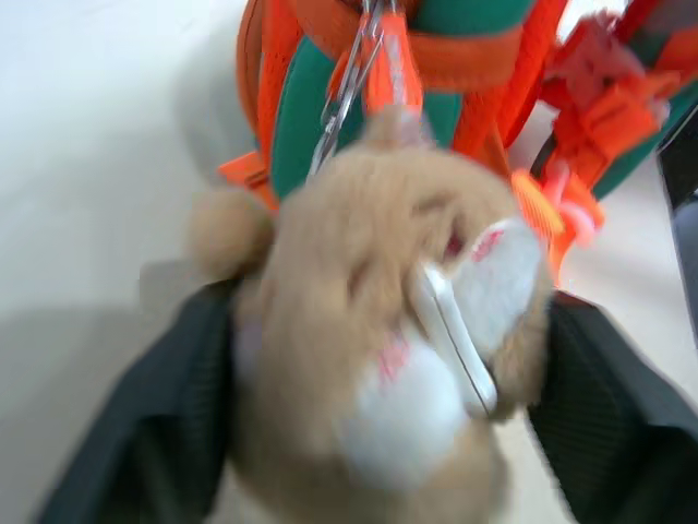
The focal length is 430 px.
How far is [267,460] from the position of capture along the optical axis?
0.221 feet

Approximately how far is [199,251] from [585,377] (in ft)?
0.244

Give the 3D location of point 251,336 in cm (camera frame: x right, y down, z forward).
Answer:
(-1.6, 1.2, 7.1)

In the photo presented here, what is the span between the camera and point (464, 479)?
69mm

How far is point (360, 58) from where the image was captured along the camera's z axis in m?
0.094

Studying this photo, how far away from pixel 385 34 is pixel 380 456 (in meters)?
0.084

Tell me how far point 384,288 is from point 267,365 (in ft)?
0.070

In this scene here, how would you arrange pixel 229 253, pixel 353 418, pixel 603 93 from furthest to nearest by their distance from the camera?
pixel 603 93 > pixel 229 253 > pixel 353 418

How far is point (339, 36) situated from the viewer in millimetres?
104

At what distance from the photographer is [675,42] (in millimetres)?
143

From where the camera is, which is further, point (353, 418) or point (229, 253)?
point (229, 253)

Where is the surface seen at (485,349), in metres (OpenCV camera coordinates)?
(0.023, 0.014, 0.071)

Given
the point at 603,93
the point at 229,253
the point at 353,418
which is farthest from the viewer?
the point at 603,93

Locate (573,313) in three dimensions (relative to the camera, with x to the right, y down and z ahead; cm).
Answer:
(4.0, 0.9, 7.7)

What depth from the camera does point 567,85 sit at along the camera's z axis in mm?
170

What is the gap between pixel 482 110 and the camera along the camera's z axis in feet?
0.424

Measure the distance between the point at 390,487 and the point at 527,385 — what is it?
31 millimetres

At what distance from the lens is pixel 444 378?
0.067 m

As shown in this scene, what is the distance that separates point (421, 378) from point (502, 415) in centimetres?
2.0

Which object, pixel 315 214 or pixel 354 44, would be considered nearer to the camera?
pixel 315 214

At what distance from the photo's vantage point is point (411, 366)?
6.5 cm

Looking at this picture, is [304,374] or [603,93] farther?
[603,93]
